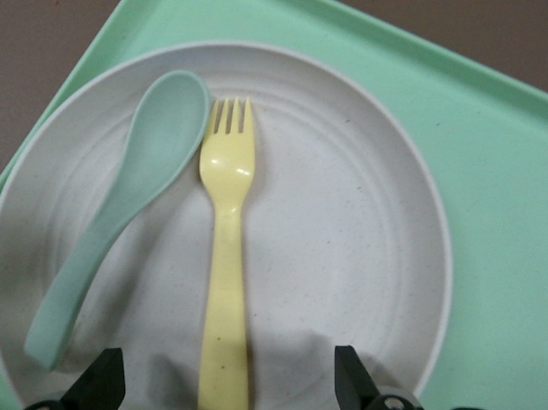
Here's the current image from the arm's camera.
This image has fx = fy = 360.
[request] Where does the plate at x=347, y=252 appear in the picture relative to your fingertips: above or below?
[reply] Above
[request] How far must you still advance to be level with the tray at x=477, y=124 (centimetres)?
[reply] Approx. 2.6cm
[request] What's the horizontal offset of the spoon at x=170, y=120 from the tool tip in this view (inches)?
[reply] 1.1in to the left
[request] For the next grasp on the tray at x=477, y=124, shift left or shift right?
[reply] Right
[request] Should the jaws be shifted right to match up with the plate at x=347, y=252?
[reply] Yes
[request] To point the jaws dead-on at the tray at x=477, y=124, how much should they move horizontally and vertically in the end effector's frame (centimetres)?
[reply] 12.3cm to the right, then 10.7cm up
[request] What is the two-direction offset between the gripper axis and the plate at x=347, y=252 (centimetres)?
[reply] 5.4cm to the right, then 4.6cm up
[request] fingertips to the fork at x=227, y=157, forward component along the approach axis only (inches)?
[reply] Approx. 0.6in
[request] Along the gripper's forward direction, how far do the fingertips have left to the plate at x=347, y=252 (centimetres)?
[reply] Approx. 0.8cm
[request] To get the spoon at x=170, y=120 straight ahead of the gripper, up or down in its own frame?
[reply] Up
